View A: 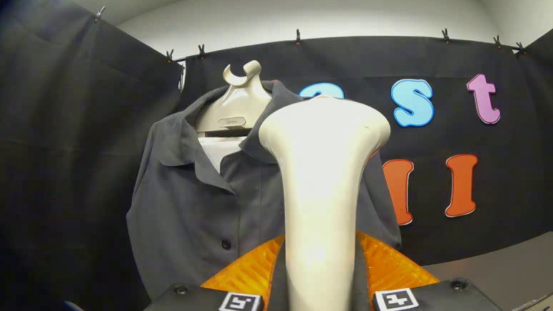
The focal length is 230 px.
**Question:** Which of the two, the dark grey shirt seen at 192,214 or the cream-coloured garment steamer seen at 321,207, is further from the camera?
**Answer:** The farther one is the dark grey shirt.

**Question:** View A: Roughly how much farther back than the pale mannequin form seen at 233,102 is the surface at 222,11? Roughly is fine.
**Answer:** Estimated 1395 mm.

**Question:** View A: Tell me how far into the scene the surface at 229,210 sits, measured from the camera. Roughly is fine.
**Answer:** Its depth is about 320 mm.

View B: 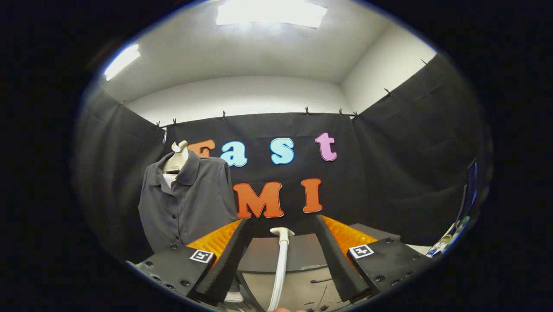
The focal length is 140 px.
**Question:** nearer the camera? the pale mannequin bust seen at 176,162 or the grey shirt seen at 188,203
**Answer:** The grey shirt is in front.

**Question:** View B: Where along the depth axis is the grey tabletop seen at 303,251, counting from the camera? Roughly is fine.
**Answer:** 444 mm or so.

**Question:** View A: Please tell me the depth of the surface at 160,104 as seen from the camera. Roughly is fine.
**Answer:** The surface at 160,104 sits about 1118 mm away.

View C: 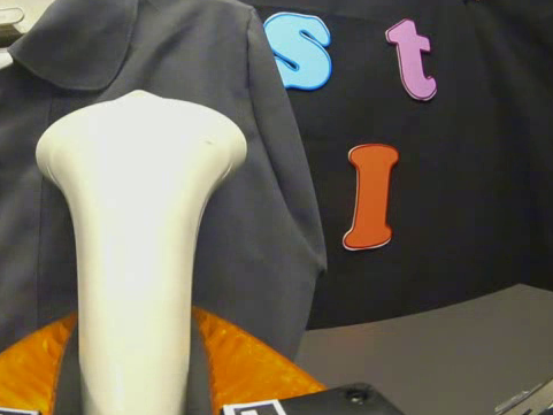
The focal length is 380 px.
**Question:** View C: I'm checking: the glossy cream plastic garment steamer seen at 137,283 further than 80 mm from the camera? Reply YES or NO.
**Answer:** YES.

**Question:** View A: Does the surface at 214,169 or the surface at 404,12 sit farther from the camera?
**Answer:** The surface at 404,12 is the more distant one.

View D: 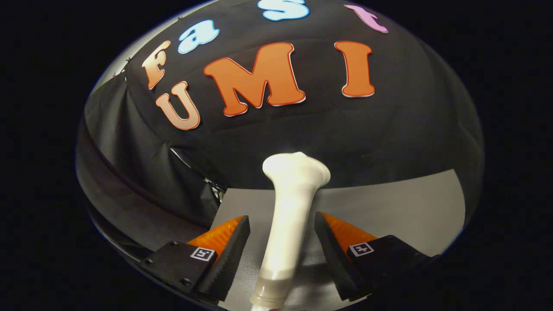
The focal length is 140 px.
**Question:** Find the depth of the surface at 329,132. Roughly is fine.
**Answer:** About 682 mm from the camera.

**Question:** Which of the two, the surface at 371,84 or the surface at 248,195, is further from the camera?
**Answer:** That's the surface at 371,84.

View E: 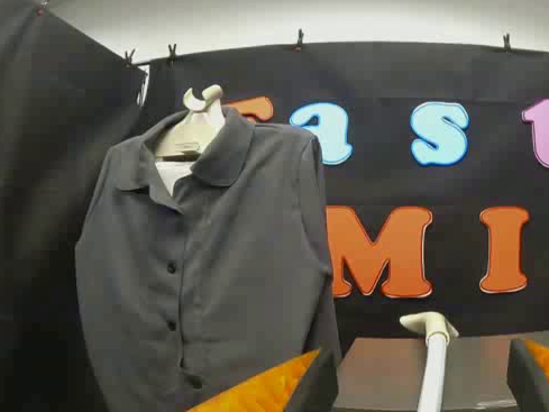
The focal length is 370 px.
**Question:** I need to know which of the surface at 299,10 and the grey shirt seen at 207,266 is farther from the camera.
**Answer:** The surface at 299,10 is further.

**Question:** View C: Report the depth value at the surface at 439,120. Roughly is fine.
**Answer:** 1102 mm or so.

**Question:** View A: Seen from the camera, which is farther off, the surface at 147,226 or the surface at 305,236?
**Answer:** The surface at 147,226 is deeper.

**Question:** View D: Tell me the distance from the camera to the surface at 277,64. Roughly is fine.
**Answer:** Approximately 440 mm.

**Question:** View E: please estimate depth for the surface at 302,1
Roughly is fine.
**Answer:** Roughly 1865 mm from the viewpoint.

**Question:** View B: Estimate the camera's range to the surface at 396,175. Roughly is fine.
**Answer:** Roughly 831 mm.

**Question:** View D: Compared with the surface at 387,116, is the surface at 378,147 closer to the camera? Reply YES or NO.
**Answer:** NO.

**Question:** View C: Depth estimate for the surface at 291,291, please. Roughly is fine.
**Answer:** 232 mm or so.

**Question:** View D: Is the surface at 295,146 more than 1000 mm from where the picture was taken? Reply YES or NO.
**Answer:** NO.

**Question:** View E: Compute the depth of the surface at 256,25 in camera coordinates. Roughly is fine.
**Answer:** Roughly 1892 mm from the viewpoint.

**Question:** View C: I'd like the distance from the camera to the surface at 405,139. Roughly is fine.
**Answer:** Roughly 1066 mm from the viewpoint.

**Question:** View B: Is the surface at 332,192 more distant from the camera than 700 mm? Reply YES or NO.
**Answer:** YES.

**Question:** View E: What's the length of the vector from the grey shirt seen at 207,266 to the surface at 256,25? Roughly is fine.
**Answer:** Roughly 1859 mm in a straight line.

